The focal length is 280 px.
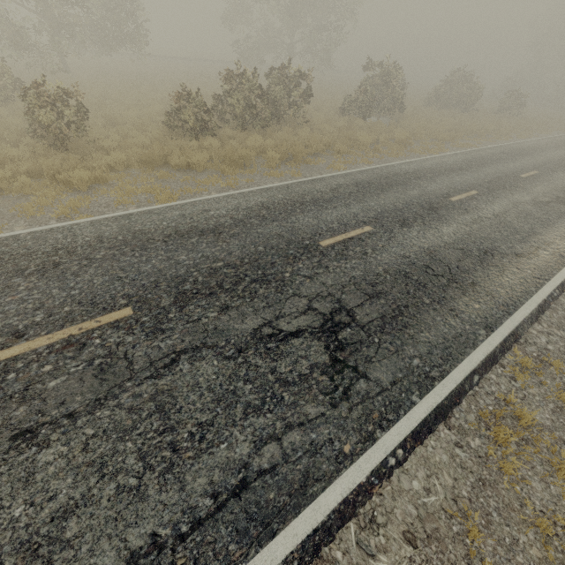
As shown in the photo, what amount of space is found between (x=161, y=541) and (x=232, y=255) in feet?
14.5

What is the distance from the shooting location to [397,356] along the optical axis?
442 cm

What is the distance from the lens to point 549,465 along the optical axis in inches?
142

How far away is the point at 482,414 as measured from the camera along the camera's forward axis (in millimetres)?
3936

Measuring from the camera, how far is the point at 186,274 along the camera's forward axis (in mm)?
5293

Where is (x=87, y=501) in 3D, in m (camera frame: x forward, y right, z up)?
(2.72, -1.88, -2.11)

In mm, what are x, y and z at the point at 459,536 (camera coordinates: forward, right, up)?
(2975, 1864, -2673)

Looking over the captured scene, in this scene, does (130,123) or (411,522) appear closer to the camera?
(411,522)

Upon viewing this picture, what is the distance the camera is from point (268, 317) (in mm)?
4695

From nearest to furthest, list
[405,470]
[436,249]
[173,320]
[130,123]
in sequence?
[405,470] → [173,320] → [436,249] → [130,123]

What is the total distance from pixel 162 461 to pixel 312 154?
12.9 metres

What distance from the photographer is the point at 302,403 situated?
368cm

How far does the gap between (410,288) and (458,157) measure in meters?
12.1

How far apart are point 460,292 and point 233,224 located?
206 inches

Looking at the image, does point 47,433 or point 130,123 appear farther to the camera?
point 130,123

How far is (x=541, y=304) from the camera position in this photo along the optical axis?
588 centimetres

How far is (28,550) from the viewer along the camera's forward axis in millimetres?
2443

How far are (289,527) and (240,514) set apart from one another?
0.49 metres

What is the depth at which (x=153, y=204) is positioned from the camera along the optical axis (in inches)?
307

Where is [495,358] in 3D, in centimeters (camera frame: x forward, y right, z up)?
(472, 356, -128)

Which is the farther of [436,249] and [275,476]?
[436,249]

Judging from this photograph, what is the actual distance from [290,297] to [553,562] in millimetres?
4289

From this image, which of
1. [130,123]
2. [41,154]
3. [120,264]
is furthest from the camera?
[130,123]
